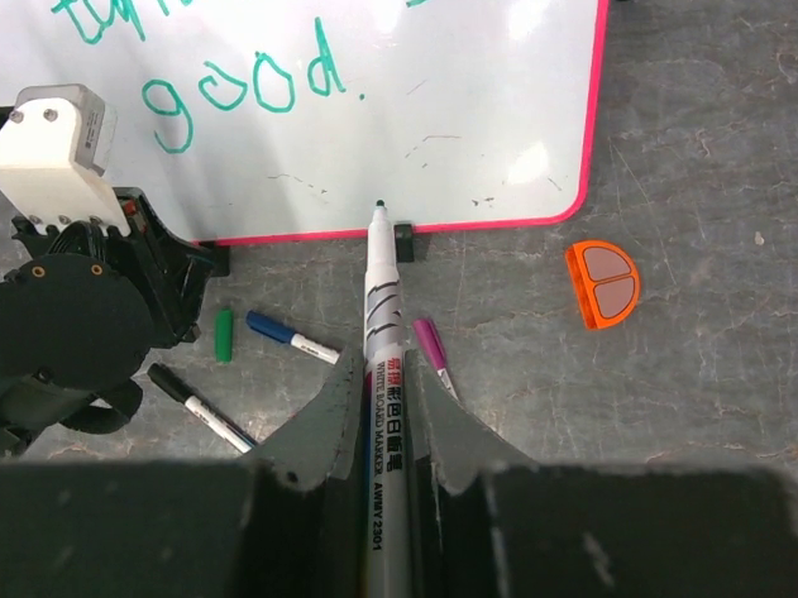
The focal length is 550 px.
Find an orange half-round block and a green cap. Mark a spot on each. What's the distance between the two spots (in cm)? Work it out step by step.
Orange half-round block: pixel (602, 269), depth ≈ 38.7 cm
Green cap: pixel (223, 326), depth ≈ 43.9 cm
Difference across the image ≈ 28.9 cm
Depth difference = 43.9 - 38.7 = 5.2 cm
Distance = √(difference across the image² + depth difference²) = √(28.9² + 5.2²) = 29.4 cm
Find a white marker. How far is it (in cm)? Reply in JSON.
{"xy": [382, 317], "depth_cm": 14.2}
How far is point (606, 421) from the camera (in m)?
0.406
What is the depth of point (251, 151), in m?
0.385
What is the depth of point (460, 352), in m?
0.423
